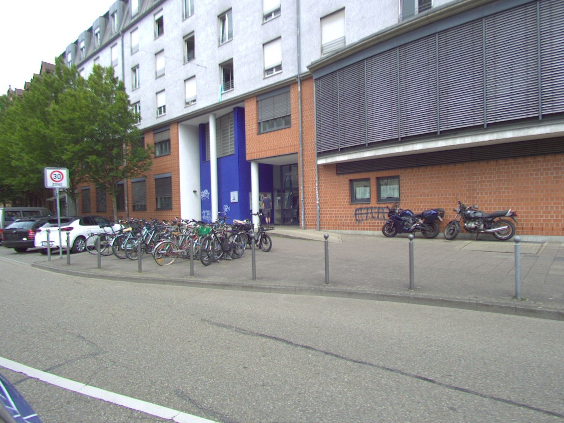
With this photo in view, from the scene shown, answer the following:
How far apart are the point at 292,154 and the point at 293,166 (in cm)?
555

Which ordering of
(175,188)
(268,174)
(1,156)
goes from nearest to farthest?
(268,174)
(175,188)
(1,156)

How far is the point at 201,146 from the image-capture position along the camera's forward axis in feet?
78.7

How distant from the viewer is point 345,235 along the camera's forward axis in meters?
14.7

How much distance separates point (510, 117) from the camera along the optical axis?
1025 cm

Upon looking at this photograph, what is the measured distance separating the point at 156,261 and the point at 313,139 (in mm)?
9585

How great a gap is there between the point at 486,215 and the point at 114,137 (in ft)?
63.1

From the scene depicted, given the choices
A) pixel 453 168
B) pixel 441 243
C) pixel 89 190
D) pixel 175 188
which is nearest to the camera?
pixel 441 243

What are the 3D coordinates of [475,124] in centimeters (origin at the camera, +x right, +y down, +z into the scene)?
(598, -261, 1088)

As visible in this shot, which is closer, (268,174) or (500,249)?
(500,249)

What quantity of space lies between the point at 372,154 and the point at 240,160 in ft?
29.9

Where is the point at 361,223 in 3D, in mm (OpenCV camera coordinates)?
(3318, 489, 14678)

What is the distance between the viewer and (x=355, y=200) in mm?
15012

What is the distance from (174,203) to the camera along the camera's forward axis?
78.7ft

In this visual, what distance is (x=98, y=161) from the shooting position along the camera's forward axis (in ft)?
67.0

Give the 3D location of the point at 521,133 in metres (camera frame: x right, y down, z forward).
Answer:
(6.92, -2.21, 10.21)

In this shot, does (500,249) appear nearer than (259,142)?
Yes

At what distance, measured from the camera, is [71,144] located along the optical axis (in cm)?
2048

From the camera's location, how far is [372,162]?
14318mm

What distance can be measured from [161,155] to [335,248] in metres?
17.9

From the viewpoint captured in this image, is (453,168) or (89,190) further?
(89,190)

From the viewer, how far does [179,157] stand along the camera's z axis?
78.1 feet

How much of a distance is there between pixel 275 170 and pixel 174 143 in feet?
24.3
